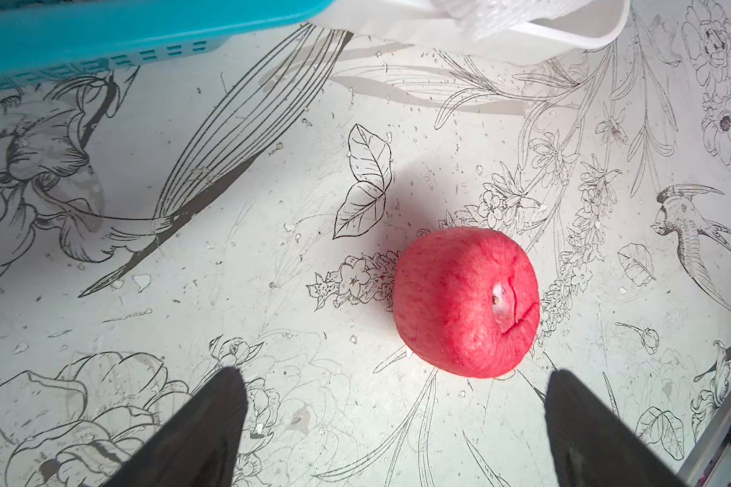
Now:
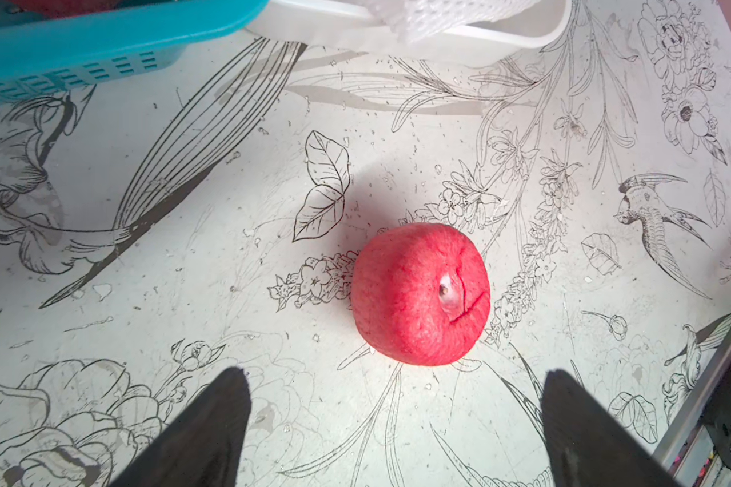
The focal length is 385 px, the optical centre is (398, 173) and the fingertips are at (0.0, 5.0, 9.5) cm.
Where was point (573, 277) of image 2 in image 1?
[608, 287]
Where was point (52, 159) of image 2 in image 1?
[94, 142]
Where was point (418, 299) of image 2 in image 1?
[473, 309]
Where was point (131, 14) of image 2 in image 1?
out of view
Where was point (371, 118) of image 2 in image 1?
[415, 113]
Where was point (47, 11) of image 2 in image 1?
out of view
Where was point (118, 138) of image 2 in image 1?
[161, 122]
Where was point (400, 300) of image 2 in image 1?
[454, 309]
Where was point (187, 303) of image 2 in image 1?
[226, 298]
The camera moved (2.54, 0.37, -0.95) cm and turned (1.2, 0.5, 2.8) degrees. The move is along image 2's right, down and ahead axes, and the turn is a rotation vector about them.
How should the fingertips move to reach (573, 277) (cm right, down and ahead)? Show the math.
In image 1: (608, 287)
Lens distortion: small
Corrected for the turn = (608, 287) rotated by (-1.2, -0.5, -2.8) degrees = (610, 285)
Shift in x = 610 - 573 = 37 px
Pixels from centre = 610 - 398 = 212 px
Depth = (focal length × move right - pixels from centre × move ahead) / shift = (385 × 2.54 - 212 × (-0.95)) / 37 = (977.9 - (-201.4)) / 37 = 1179.3 / 37 = 31.9 cm
Right of the camera ≈ 14.6 cm
Down from the camera ≈ 8.1 cm
From the fingertips = (right, down, depth) - fingertips = (14.6, 8.1, 31.9) - (0.0, 5.0, 9.5) = (14.6, 3.1, 22.4) cm
Between the fingers? no
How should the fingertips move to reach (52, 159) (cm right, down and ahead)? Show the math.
In image 1: (94, 142)
Lens distortion: small
Corrected for the turn = (94, 142) rotated by (-1.2, -0.5, -2.8) degrees = (88, 165)
Shift in x = 88 - 52 = 36 px
Pixels from centre = 88 - 398 = -310 px
Depth = (focal length × move right - pixels from centre × move ahead) / shift = (385 × 2.54 - (-310) × (-0.95)) / 36 = (977.9 - 294.5) / 36 = 683.4 / 36 = 19.0 cm
Right of the camera = (x - centre x) × depth / focal length = (52 - 398) × 19.0 / 385 = -17.1 cm
Down from the camera = (y - centre y) × depth / focal length = (159 - 173) × 19.0 / 385 = -0.7 cm
From the fingertips = (right, down, depth) - fingertips = (-17.1, -0.7, 19.0) - (0.0, 5.0, 9.5) = (-17.1, -5.7, 9.5) cm
Between the fingers? no
